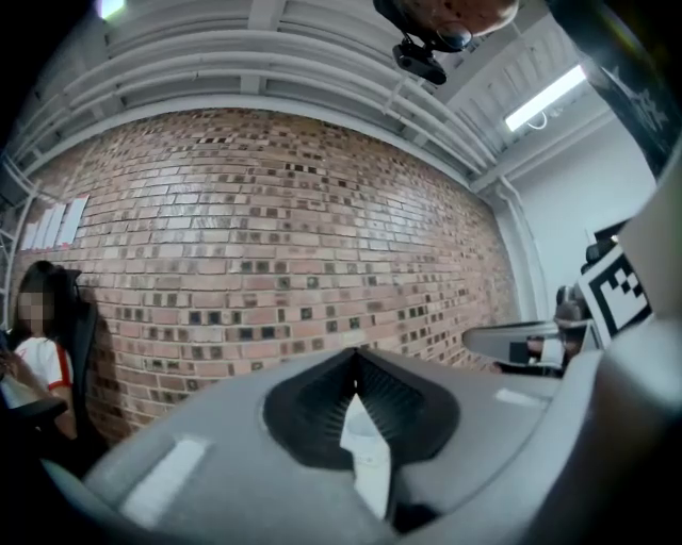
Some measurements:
(1) Estimate the camera's range to pixel (464, 360). Use meters.
Solution: 0.83 metres.
(2) Estimate the camera's range to pixel (489, 234). Use meters.
Solution: 1.54 metres.
(3) Estimate the camera's range to pixel (283, 302). Use meters.
Solution: 0.53 metres.
(4) Estimate the camera's range to pixel (455, 154). Use meters.
Solution: 1.26 metres.
(5) Estimate the camera's range to pixel (204, 249). Use meters.
Solution: 0.45 metres.
(6) Estimate the camera's range to pixel (405, 147). Use meters.
Solution: 1.18 metres.
(7) What distance is pixel (270, 159) from the camera at? Use meters.
Solution: 0.64 metres.
(8) Give an estimate of the distance between pixel (489, 234) and pixel (204, 249). Use meters.
Solution: 2.52 metres.
